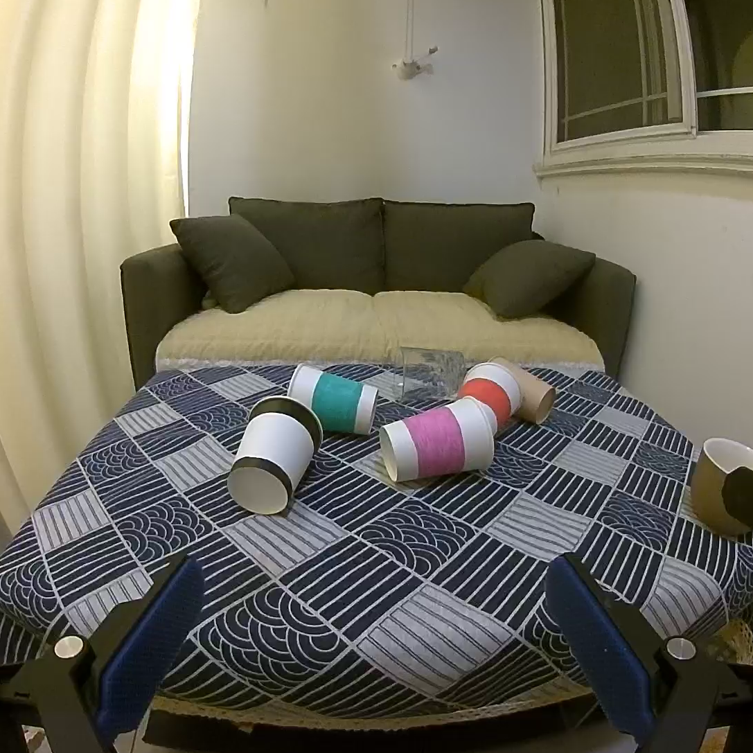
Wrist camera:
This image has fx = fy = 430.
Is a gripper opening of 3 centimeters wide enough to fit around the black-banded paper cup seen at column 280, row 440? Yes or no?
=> No
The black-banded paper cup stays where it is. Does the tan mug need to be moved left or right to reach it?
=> Left
